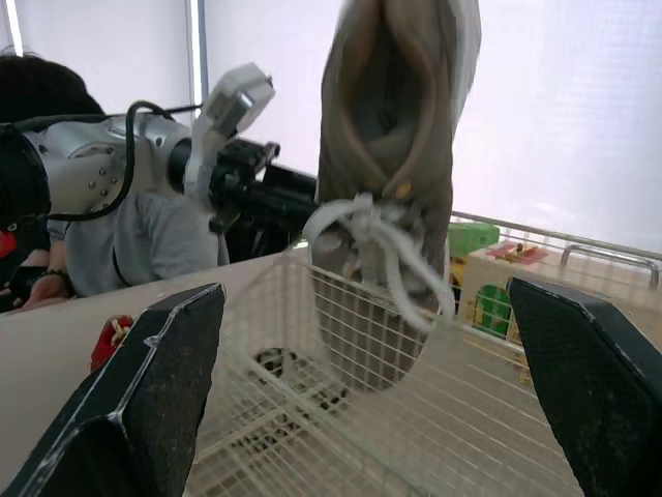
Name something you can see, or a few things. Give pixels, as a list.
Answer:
- large grey shoe (385, 93)

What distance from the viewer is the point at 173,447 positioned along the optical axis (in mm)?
71

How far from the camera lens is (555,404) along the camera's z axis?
0.080 metres

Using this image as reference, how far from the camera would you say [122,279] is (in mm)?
914

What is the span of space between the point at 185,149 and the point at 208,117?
0.146 ft

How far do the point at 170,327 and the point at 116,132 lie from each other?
286 millimetres

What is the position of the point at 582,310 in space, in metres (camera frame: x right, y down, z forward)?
(0.046, 0.011, 0.072)

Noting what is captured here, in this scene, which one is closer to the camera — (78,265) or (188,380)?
(188,380)

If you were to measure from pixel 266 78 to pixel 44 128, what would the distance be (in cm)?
16.0

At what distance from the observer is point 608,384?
0.211 feet

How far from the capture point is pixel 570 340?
7.5 centimetres

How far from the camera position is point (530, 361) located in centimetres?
9.1

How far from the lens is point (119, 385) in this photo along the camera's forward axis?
0.195ft

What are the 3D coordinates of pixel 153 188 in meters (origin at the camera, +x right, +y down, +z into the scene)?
(-0.141, -0.050, 0.324)

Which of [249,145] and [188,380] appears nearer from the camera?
[188,380]

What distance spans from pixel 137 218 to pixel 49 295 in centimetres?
27.5

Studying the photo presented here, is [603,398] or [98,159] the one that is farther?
[98,159]

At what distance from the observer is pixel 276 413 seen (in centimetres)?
37.2
